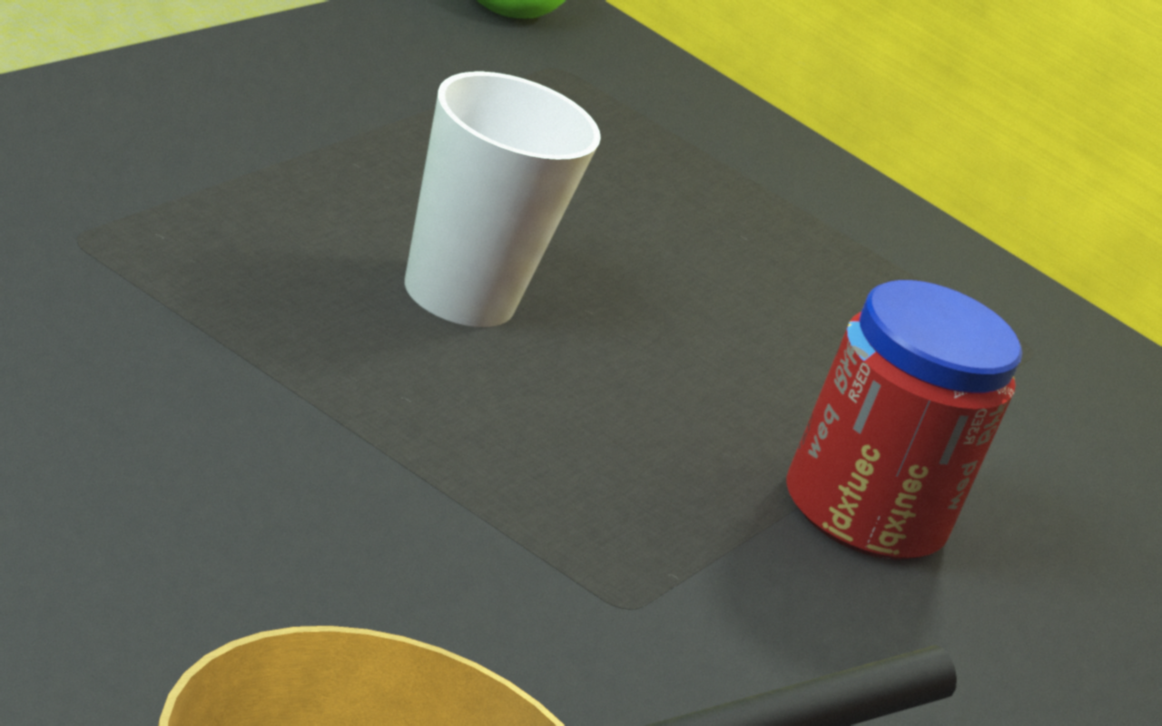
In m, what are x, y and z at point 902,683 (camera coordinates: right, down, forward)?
(0.127, 0.127, 1.184)

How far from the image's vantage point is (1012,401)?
65.87 inches

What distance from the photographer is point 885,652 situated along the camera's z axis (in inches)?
55.87

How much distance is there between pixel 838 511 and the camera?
58.10 inches

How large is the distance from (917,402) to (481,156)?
25.2cm

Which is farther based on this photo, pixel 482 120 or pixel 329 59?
pixel 329 59

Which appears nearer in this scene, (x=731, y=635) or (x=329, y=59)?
(x=731, y=635)

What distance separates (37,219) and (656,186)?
1.332ft

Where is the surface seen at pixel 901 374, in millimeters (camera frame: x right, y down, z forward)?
(154, 5, 1439)

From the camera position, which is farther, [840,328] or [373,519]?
[840,328]

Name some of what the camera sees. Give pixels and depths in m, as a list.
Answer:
- cup (493, 193): 1.508 m

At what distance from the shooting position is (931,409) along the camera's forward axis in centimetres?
143.8

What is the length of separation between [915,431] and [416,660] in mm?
379

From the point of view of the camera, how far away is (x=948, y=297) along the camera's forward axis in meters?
1.49

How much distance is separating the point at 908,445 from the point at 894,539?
5.5 cm

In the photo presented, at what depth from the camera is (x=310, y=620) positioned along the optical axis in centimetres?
130.2

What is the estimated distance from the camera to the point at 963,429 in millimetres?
1447

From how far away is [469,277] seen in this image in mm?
1540
